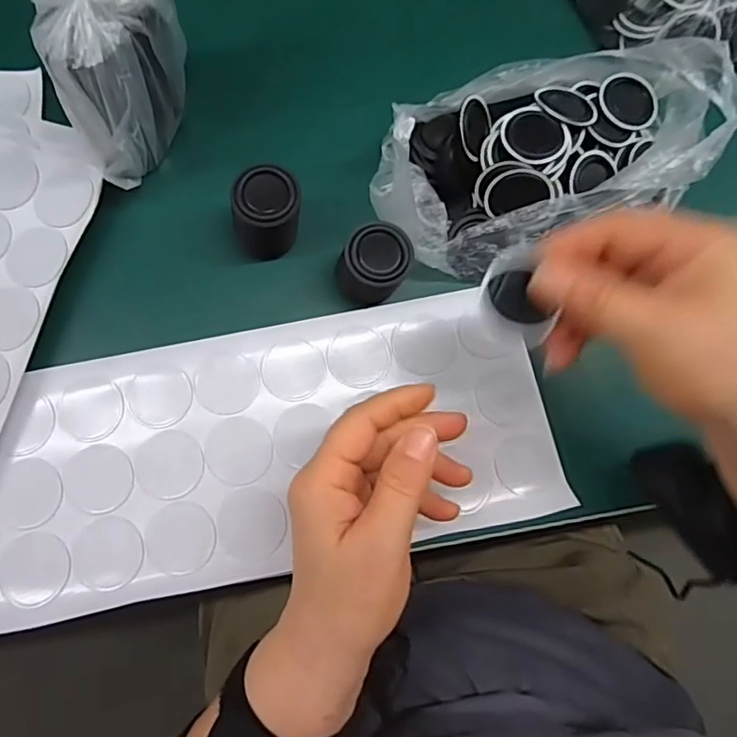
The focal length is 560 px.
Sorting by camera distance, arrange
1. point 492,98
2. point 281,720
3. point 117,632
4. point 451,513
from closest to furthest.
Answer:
point 281,720, point 451,513, point 492,98, point 117,632

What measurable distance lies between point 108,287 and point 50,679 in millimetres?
685

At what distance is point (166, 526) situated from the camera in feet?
1.043

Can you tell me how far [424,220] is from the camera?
0.351 m

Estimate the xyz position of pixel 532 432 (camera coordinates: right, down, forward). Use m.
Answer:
(0.096, 0.036, 0.363)

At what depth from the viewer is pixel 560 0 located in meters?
0.409

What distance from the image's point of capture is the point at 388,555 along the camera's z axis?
0.800 ft

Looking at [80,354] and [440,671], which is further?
[440,671]

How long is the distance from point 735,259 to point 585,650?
30.4 centimetres

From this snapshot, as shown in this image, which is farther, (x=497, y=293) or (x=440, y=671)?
(x=440, y=671)

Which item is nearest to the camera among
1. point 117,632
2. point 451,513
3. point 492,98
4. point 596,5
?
point 451,513

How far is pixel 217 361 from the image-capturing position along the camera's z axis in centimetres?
33.6

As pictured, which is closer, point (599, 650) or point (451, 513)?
point (451, 513)

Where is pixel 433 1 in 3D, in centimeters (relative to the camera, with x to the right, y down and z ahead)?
(4.6, -27.2, 40.4)

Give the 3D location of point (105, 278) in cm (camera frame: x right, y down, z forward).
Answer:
(-16.2, -5.6, 32.3)

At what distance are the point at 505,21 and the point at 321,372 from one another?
296 millimetres

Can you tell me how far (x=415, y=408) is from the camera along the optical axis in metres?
0.284

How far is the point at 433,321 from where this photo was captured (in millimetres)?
360

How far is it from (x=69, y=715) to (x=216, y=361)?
0.704 meters

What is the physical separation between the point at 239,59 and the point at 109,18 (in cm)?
13.2

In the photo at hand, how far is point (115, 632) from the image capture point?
83.3cm

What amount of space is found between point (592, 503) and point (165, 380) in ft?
0.847

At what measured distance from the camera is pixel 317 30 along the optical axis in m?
0.388
